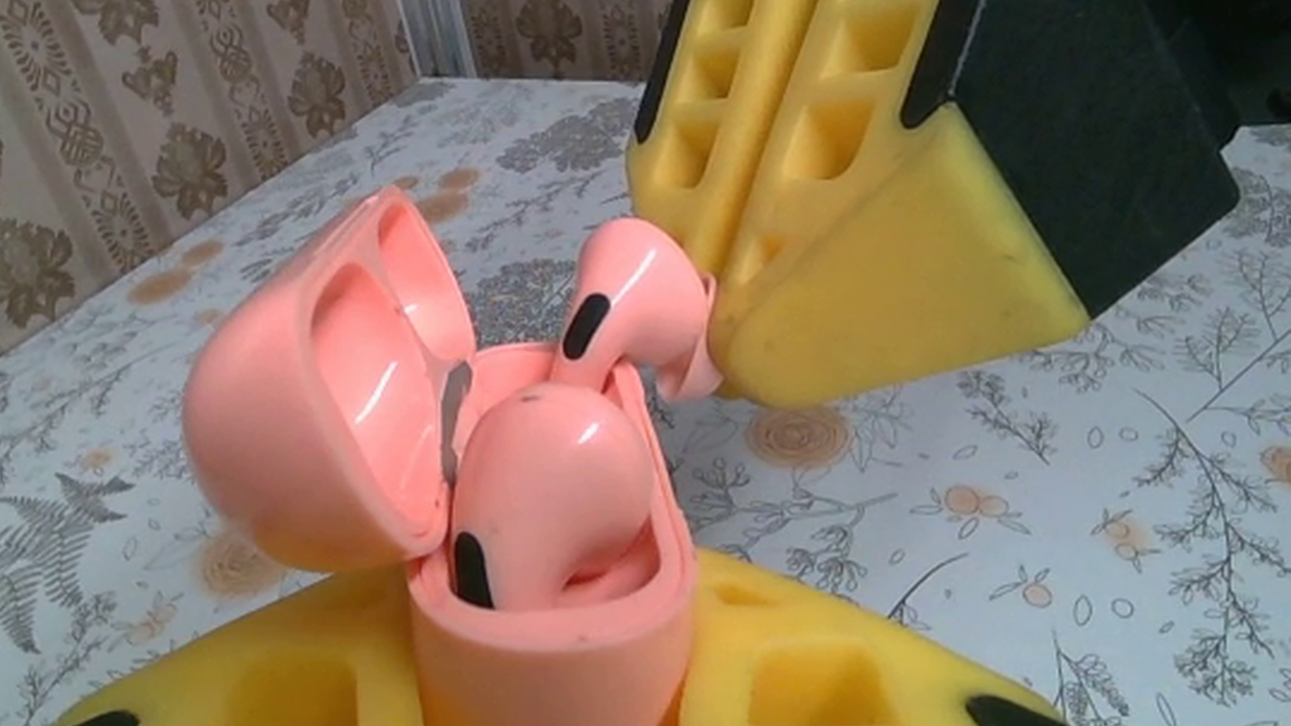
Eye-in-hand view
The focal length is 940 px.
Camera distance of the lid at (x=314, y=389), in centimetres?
6.5 centimetres

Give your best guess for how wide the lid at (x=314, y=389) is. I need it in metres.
0.022 metres

